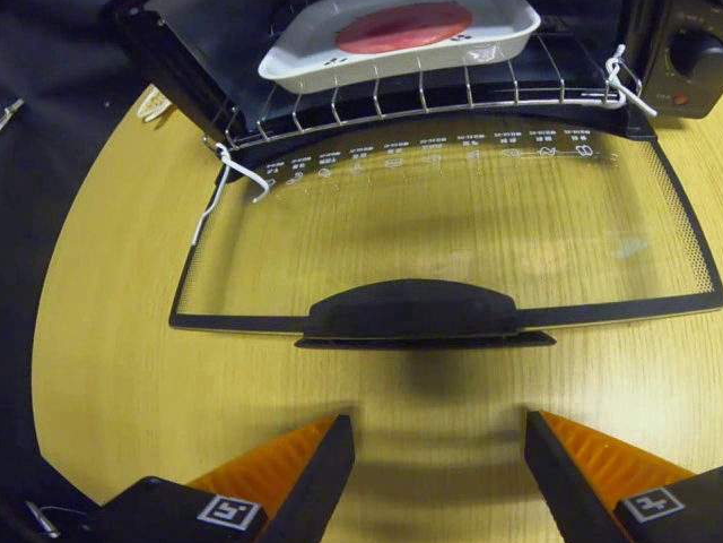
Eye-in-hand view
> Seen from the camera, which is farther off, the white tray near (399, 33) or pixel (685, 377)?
The white tray near (399, 33)
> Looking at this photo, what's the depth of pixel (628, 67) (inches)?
About 5.2 inches
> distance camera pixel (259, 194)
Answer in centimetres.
About 26.5 centimetres
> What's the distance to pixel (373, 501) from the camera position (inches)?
About 6.4 inches
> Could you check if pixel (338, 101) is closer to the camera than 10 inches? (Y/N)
Y
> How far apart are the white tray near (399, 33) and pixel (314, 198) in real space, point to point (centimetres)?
About 13.2 centimetres
